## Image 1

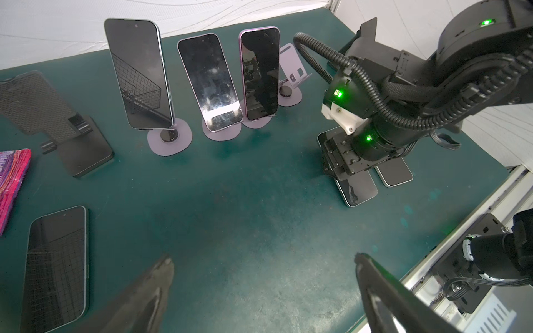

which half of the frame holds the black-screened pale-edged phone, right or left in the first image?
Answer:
Left.
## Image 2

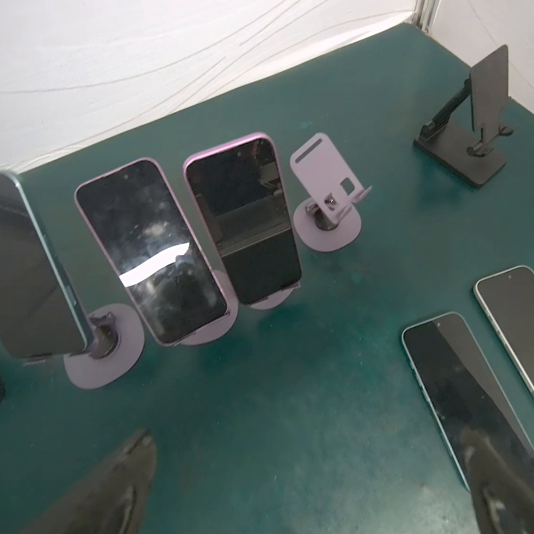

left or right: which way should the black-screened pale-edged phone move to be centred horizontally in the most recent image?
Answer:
Right.
